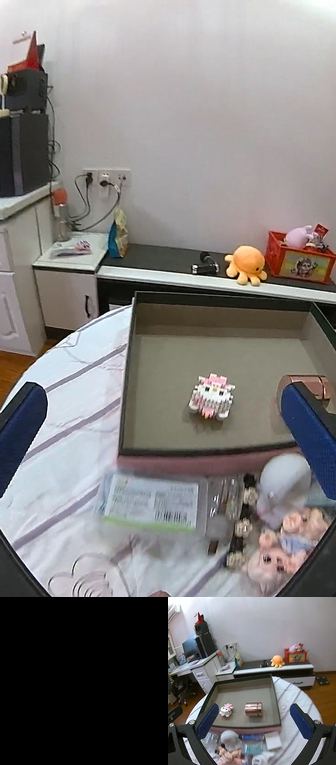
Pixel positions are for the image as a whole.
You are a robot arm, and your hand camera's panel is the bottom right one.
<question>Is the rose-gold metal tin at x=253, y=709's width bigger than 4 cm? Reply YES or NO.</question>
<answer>YES</answer>
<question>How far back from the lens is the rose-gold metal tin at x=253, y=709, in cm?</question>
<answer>25.0 cm</answer>
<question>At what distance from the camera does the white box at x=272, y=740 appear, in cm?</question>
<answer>18.0 cm</answer>
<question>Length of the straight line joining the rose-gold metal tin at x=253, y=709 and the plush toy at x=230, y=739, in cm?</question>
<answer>11.5 cm</answer>
